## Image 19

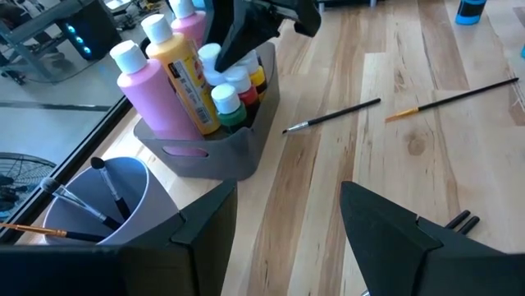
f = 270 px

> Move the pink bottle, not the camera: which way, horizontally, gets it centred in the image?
Right.
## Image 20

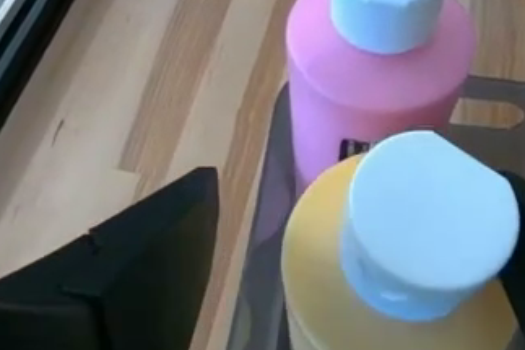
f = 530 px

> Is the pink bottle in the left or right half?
Right.
